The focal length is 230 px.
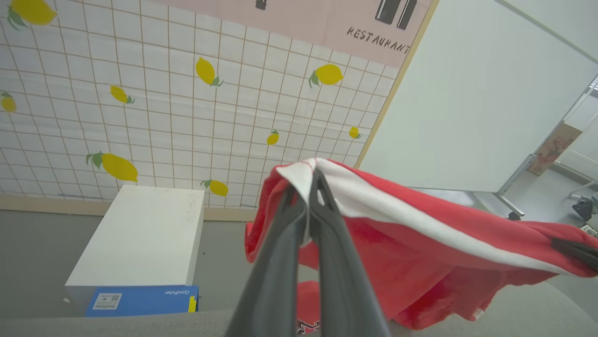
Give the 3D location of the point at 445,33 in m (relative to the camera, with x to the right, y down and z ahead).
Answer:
(0.486, -0.410, 0.725)

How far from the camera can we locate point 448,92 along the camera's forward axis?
2.810 ft

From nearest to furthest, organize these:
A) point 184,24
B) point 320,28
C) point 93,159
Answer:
point 184,24 < point 320,28 < point 93,159

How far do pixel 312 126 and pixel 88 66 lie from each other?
0.510m

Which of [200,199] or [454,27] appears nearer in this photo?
[200,199]

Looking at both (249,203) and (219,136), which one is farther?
(249,203)

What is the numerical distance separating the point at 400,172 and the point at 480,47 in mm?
568

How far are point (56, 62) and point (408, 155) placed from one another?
3.769 ft

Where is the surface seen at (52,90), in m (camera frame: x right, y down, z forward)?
(-0.517, -0.145, 0.456)

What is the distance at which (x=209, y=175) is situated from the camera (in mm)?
661

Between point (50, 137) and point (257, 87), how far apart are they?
50.3 cm

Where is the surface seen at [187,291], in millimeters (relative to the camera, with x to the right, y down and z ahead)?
(-221, 265, 449)

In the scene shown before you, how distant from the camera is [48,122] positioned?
1.615 ft

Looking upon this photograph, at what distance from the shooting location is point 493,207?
1329mm

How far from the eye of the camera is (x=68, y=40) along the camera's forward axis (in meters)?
0.413

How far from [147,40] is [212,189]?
0.412m

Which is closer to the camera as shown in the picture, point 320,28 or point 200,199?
point 320,28

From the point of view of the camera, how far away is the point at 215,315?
29.1 cm

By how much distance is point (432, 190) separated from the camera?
1.196 metres

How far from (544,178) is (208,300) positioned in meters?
3.047

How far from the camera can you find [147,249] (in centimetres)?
50.7

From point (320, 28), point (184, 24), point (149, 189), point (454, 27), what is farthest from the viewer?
point (454, 27)

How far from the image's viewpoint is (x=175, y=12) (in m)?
0.425
